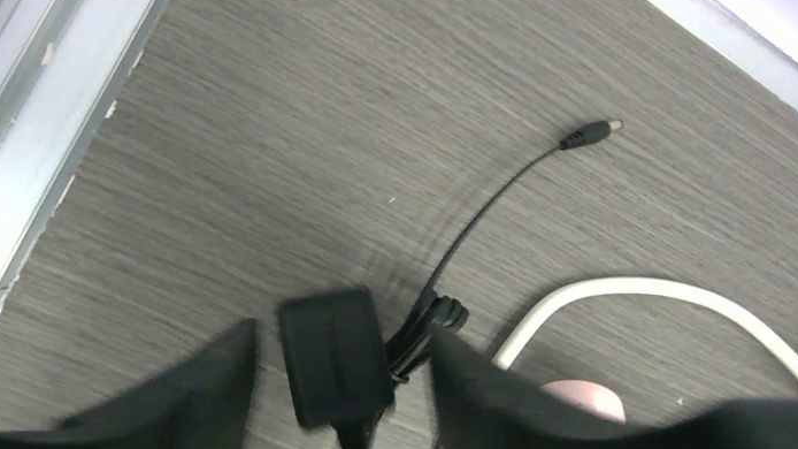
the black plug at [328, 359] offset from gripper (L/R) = Left by 0.5cm.
